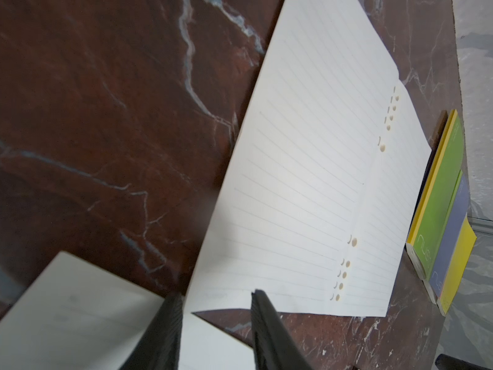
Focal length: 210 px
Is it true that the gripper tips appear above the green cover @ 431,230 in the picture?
no
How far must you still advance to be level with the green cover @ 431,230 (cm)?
18.7
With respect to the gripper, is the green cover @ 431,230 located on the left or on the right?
right
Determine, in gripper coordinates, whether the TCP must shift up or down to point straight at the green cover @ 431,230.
down
